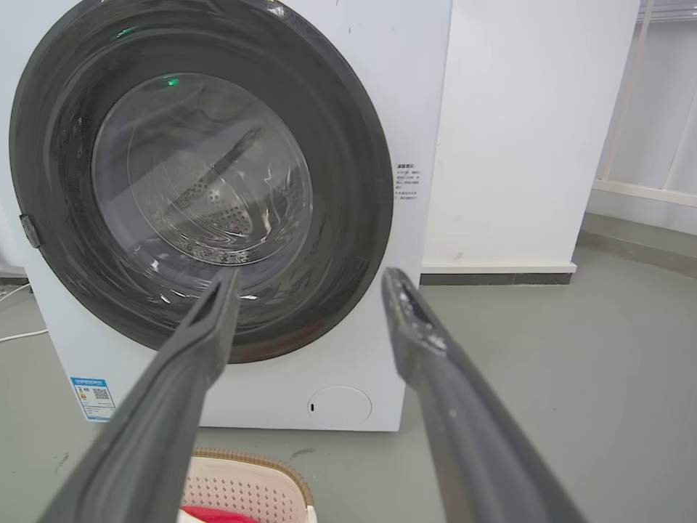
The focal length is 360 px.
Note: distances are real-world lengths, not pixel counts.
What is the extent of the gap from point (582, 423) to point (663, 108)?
4.098 feet

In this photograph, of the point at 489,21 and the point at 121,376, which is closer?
the point at 121,376

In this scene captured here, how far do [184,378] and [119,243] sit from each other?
510mm

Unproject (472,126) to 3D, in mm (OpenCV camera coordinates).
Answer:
(329, -363, 995)

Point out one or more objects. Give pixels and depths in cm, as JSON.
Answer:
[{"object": "basket", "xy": [250, 482], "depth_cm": 50.3}]

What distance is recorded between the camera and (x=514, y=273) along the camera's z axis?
1.219 m

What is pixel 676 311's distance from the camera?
1.140m

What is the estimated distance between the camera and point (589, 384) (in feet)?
2.829

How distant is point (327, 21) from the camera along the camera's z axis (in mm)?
386

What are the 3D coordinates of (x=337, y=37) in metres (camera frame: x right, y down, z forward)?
(-0.013, -0.250, 0.392)

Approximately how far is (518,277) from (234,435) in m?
0.992

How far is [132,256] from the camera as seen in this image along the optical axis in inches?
19.42

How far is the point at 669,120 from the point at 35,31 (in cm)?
184.7

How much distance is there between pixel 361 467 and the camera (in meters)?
0.650

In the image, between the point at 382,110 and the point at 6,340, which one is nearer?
the point at 382,110

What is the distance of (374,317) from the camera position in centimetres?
56.2

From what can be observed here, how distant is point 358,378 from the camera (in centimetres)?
62.5
